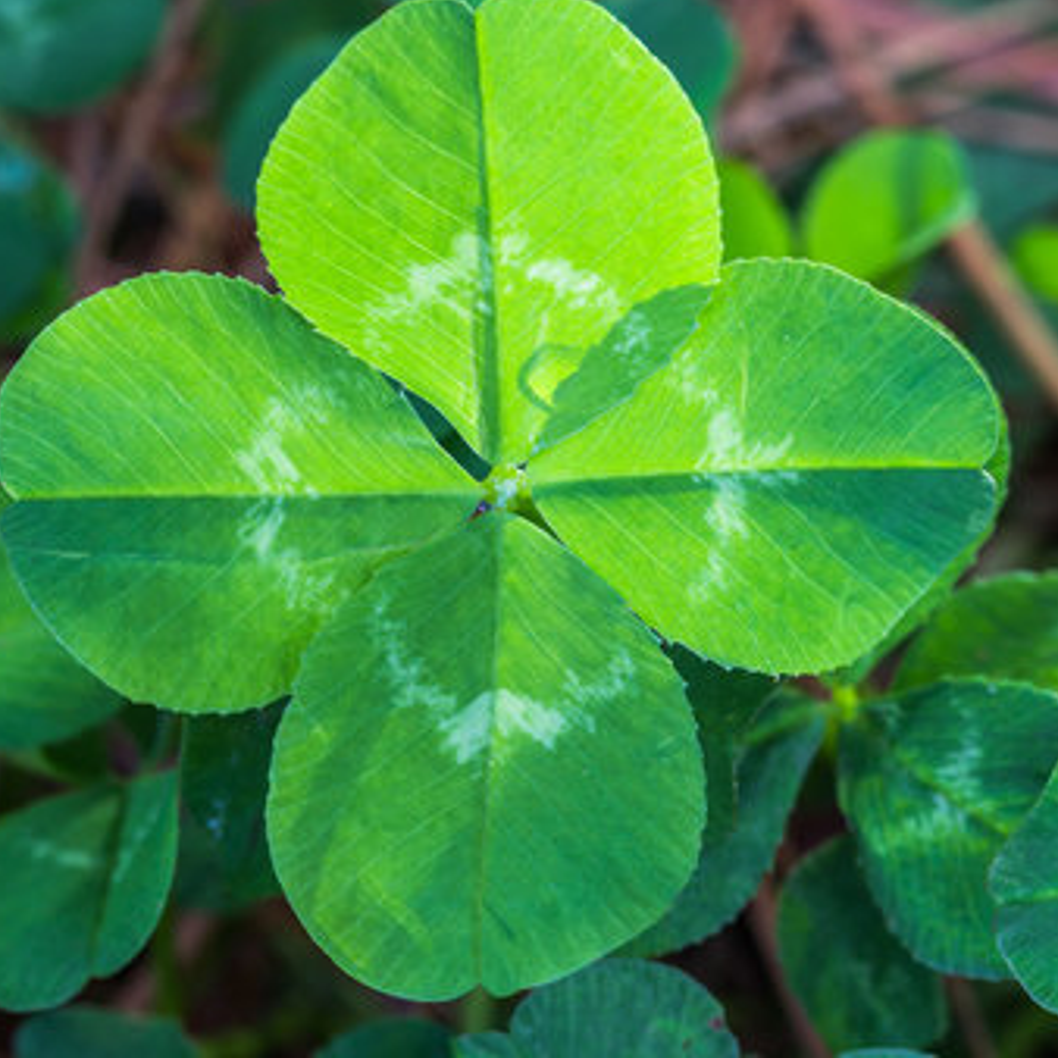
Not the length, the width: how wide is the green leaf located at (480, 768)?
0.017 m.
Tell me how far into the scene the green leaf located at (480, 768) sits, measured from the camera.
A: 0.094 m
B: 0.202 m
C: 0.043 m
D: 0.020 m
A
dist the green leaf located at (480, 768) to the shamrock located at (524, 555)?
0.009 m.
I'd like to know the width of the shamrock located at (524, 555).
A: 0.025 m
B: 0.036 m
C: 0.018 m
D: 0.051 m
B
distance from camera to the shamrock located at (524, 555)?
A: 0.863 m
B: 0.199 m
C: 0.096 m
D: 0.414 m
C
